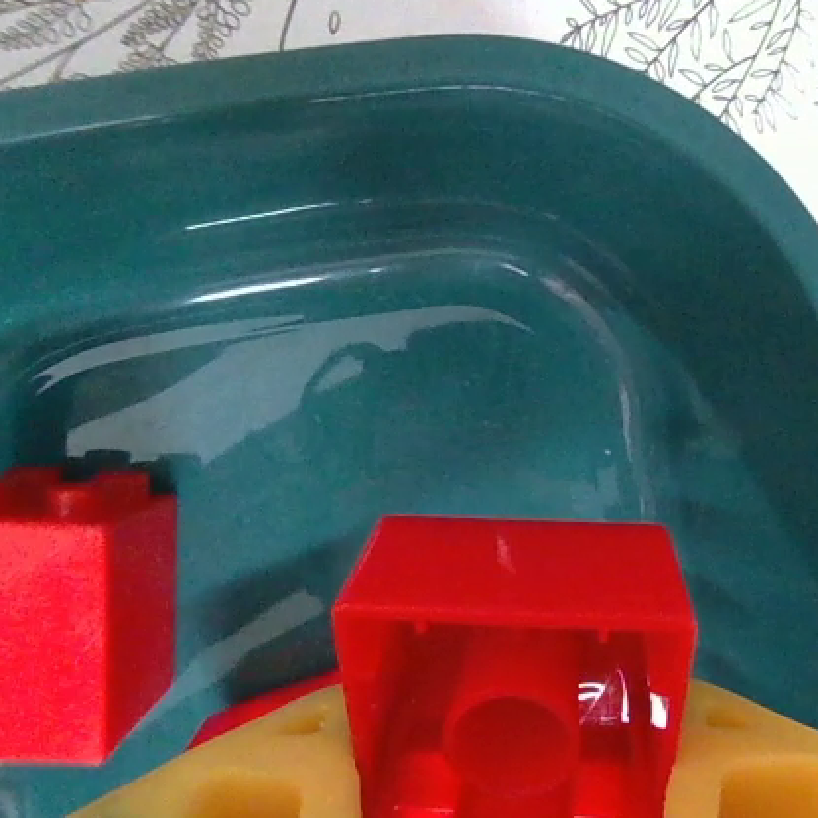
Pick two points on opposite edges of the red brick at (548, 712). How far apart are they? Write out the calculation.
True span ≈ 3.0 cm
Endpoints: (347, 712), (682, 712)
Span in the image = 682 − 347 = 335 px
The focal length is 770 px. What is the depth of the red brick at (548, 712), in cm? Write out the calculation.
Distance = focal length × true span / span in the image = 770 × 3.0 / 335 = 6.9 cm
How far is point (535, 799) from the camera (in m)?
0.063
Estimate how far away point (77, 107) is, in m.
0.084
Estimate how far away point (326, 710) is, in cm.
8.1
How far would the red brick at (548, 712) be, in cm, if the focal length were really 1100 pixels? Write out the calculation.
Distance = focal length × true span / span in the image = 1100 × 3.0 / 335 = 9.9 cm
